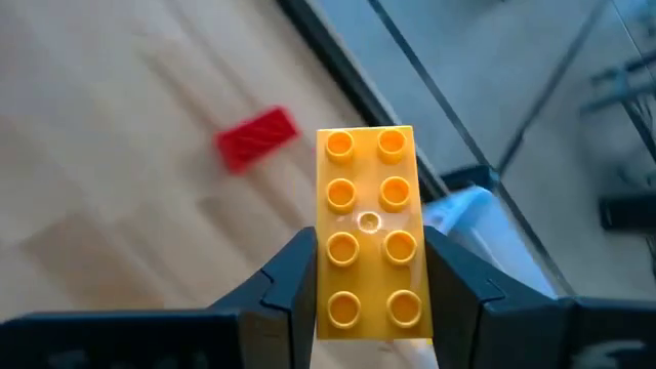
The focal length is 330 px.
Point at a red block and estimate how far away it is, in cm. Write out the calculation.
Pixel: (244, 142)
Edge pixels: (221, 156), (293, 123)
Size in the image = √((293 − 221)² + (156 − 123)²) = 79 px
Actual size ≈ 6.6 cm
Distance from the camera = focal length × actual size ÷ size in the image = 330 × 6.6 ÷ 79 = 27.6 cm
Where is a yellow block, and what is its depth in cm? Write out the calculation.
Pixel: (372, 278)
Edge pixels: (366, 128), (375, 338)
Size in the image = √((375 − 366)² + (338 − 128)²) = 210 px
Actual size ≈ 6.2 cm
Distance from the camera = focal length × actual size ÷ size in the image = 330 × 6.2 ÷ 210 = 9.7 cm
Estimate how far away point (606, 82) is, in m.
3.12
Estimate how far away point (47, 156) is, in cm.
21.2
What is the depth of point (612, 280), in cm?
242.2
